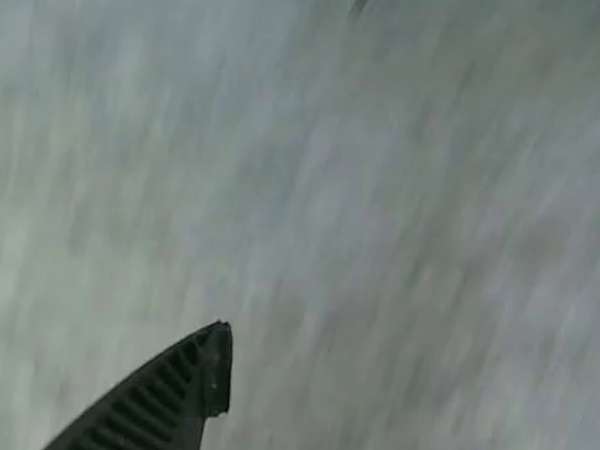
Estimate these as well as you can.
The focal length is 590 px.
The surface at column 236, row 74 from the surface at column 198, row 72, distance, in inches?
0.6 in
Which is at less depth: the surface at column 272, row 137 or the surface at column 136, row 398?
the surface at column 136, row 398
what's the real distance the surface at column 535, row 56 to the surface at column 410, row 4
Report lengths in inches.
2.0 in
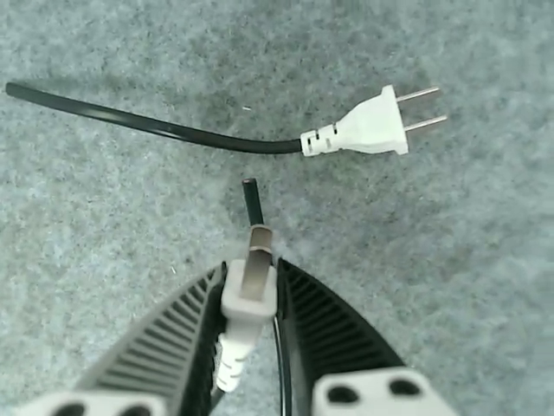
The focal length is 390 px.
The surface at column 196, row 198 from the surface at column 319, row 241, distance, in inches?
2.2 in
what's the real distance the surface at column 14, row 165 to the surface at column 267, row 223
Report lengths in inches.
4.5 in
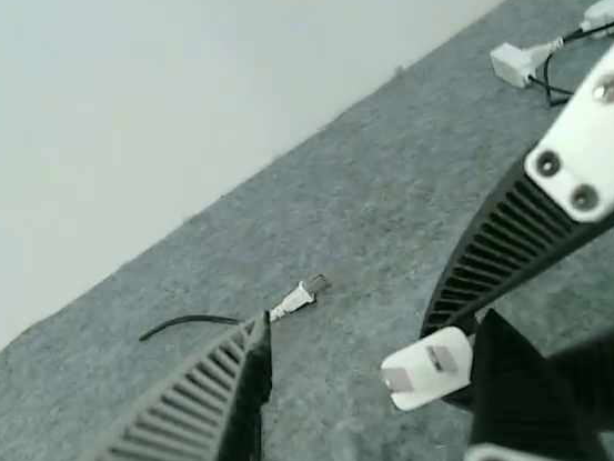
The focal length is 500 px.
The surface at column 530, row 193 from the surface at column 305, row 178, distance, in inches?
15.3 in
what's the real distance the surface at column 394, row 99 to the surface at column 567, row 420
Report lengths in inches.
20.0 in
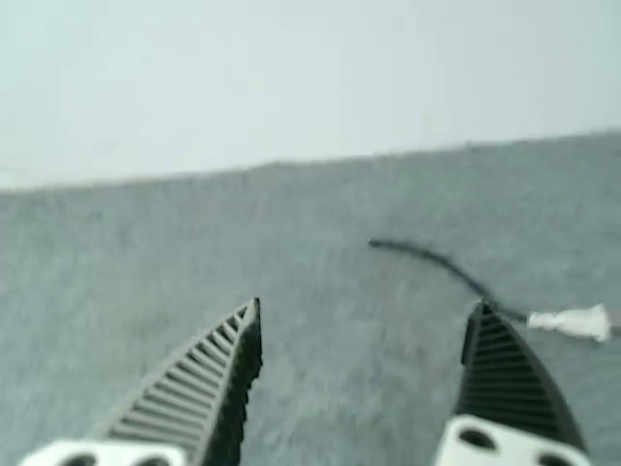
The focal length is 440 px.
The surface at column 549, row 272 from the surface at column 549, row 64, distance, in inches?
7.7 in
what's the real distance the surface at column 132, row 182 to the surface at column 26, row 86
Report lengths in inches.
5.4 in
